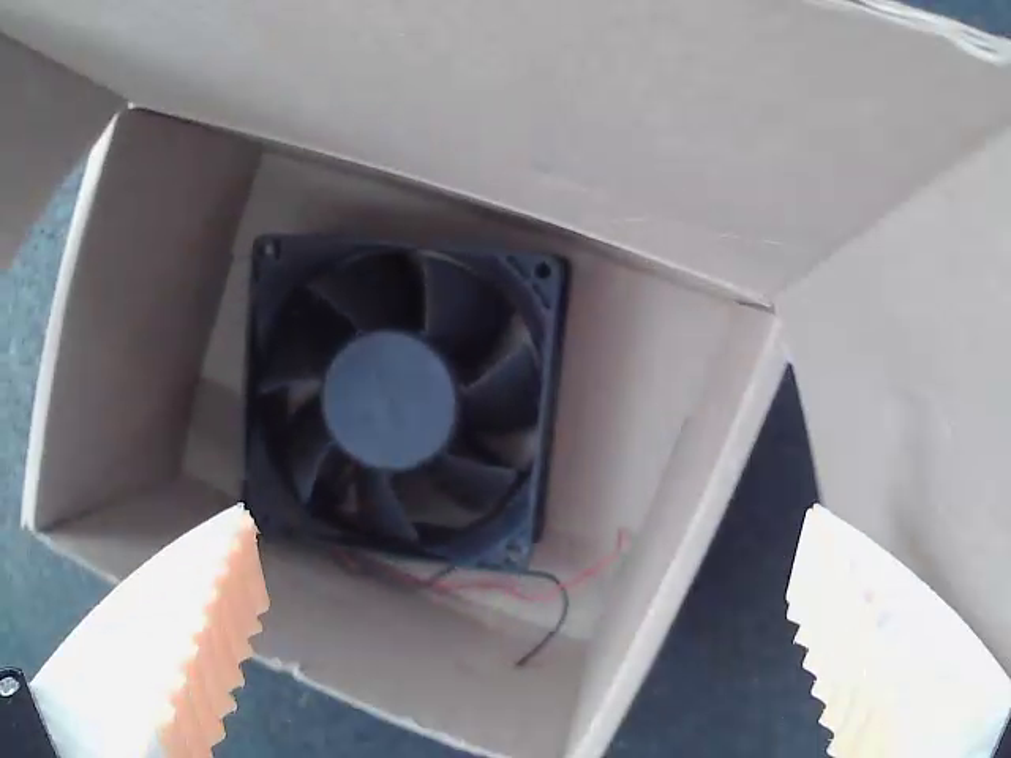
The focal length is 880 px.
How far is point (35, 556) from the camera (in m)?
0.321
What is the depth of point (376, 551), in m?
0.266
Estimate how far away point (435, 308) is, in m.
0.250
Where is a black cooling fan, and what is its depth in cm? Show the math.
Pixel: (405, 363)
Edges: (248, 388), (553, 414)
Size in pixels = √((553 − 248)² + (414 − 388)²) = 306 px
True size ≈ 9.3 cm
Depth = focal length × true size / size in pixels = 880 × 9.3 / 306 = 26.7 cm
